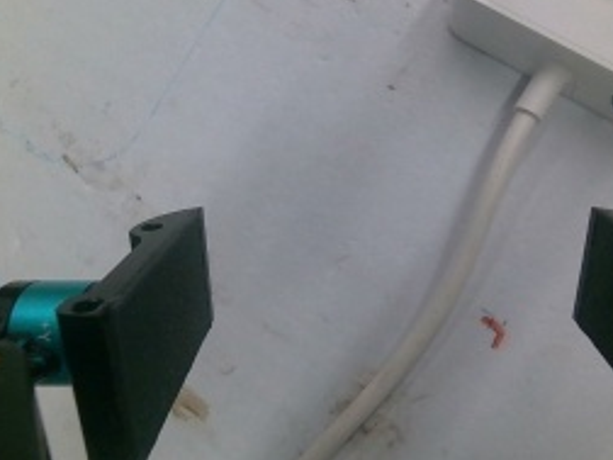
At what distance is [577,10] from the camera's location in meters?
0.152

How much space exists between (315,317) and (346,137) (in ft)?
0.218

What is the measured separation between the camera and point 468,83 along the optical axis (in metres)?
0.186

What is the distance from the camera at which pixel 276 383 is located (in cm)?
19.1

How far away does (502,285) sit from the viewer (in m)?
0.176

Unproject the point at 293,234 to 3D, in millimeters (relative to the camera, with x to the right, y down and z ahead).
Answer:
(-4, 2, 195)

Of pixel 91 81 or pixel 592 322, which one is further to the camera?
pixel 91 81

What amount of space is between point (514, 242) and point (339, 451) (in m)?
0.095

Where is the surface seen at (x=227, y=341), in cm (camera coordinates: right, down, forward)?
(-2.8, 4.1, 19.7)

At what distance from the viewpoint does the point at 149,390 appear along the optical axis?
0.082 meters

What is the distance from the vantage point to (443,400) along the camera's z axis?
177 millimetres

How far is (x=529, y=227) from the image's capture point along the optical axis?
6.94 inches

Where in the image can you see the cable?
(441, 298)

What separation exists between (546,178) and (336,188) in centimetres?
7.3

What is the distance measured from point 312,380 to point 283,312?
0.026 meters

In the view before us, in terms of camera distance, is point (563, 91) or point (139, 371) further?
point (563, 91)

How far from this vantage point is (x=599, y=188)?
0.172 m

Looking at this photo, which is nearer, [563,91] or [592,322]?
[592,322]
